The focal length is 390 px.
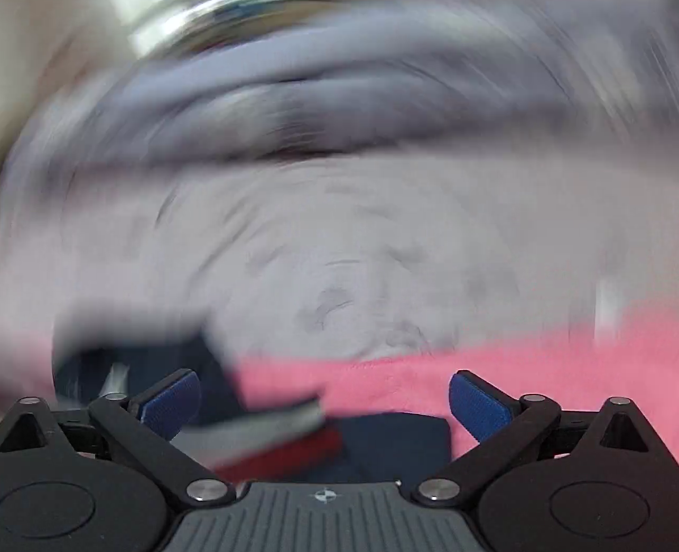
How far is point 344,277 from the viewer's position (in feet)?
1.25

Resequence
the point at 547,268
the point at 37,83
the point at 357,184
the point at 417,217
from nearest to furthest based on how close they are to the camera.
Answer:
the point at 547,268, the point at 417,217, the point at 357,184, the point at 37,83

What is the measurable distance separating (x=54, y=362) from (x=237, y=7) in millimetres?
2723

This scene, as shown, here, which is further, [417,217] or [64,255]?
[64,255]

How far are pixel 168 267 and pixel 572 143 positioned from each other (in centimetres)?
61.5

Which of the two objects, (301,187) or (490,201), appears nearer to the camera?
(490,201)

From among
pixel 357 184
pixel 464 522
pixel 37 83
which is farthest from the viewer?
pixel 37 83

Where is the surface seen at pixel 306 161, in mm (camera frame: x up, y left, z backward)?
(186, 52, -619)

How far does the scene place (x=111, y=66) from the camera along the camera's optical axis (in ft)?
5.98

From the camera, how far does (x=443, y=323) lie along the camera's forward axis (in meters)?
0.31

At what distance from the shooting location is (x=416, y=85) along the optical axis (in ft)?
1.85

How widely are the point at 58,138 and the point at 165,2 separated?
2.29 meters

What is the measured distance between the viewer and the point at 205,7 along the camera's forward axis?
2.17m

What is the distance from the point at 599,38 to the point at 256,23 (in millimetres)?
2382

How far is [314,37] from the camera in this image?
0.58 m

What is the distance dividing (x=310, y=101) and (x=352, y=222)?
27.3 centimetres

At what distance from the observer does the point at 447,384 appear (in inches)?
10.25

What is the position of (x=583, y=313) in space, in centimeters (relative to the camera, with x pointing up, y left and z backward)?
(-3.0, -20.3, -28.2)

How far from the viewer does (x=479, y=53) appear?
541 millimetres

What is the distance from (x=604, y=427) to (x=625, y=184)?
49.5 centimetres

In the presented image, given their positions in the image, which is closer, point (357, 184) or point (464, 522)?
point (464, 522)

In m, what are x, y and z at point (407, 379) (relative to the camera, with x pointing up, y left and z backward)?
(-0.073, -0.048, -0.269)

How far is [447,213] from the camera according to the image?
0.44m
